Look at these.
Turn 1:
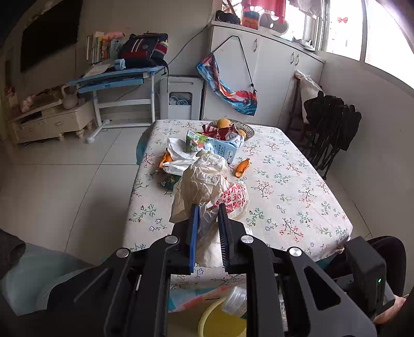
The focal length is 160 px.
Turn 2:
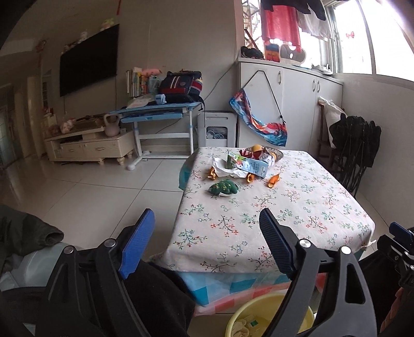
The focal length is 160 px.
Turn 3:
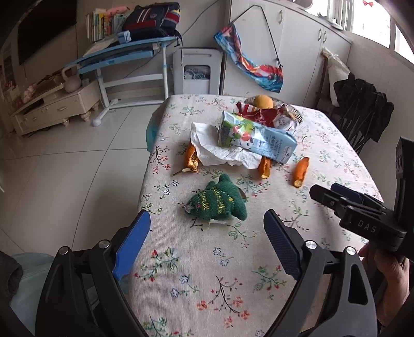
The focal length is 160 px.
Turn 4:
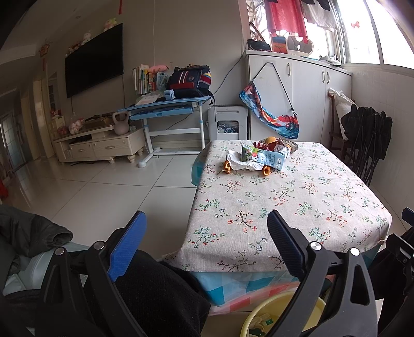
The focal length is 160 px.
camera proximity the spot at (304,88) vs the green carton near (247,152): green carton near (247,152)
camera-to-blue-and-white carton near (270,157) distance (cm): 40.9
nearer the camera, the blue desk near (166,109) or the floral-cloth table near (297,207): floral-cloth table
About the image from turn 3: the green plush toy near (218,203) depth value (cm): 16.7
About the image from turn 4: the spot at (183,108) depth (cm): 115.1
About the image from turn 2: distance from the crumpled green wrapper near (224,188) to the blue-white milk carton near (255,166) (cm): 13.2
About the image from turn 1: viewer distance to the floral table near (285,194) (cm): 32.8
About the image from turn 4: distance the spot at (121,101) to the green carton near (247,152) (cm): 180.1
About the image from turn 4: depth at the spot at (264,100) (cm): 125.6
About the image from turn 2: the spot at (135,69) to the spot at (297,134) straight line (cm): 176.7
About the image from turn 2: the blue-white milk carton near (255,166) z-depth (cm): 44.1
